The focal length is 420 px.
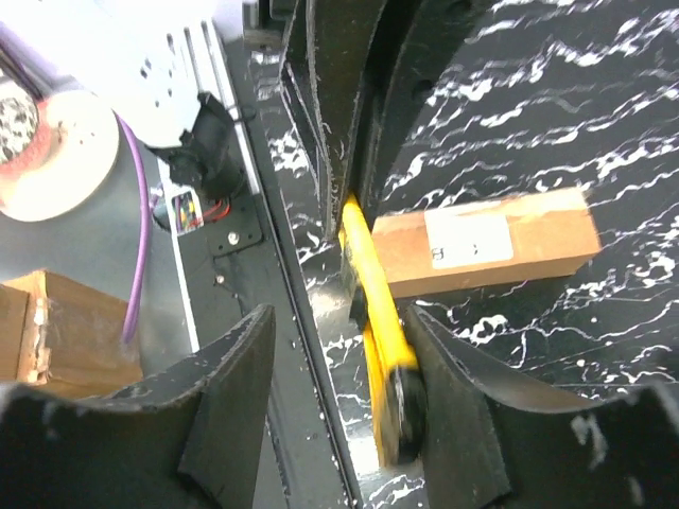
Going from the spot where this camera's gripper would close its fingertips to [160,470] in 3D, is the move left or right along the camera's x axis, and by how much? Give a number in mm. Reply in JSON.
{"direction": "left", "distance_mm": 25}

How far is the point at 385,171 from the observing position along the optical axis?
173mm

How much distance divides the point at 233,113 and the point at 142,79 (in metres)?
0.247

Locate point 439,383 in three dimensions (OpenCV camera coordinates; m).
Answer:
(0.022, 0.029, 0.096)

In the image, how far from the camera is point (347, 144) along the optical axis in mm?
160

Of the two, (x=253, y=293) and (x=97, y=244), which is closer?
(x=253, y=293)

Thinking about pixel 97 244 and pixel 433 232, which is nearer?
pixel 433 232

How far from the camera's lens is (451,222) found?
420 mm

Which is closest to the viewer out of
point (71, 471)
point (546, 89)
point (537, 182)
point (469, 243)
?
point (71, 471)

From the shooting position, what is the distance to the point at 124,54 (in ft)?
1.098

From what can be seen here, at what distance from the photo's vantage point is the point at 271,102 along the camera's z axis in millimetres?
597

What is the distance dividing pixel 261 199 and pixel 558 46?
451 millimetres

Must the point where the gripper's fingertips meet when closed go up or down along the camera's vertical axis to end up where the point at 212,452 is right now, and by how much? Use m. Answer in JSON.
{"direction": "down", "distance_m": 0.018}

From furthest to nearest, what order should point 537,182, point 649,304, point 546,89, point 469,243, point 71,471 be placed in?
point 546,89
point 537,182
point 649,304
point 469,243
point 71,471

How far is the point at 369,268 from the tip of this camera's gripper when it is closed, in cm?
1.9

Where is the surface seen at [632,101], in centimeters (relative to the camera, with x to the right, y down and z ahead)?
(36.2, -19.8, 51.5)

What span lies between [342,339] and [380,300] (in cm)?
34.4

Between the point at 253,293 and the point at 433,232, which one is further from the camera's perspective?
the point at 253,293

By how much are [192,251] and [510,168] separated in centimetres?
41.4

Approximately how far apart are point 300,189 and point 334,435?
0.301 meters

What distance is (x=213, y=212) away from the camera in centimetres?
54.2

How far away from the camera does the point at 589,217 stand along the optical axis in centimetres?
40.0

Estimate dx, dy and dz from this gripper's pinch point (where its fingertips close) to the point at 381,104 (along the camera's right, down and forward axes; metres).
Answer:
(0.016, -0.076, 0.002)

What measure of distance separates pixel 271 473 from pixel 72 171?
19.57 inches

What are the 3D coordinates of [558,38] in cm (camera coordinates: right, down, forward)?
(29.3, -30.0, 56.0)

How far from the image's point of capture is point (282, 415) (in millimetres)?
453

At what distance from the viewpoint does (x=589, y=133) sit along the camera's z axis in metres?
0.510
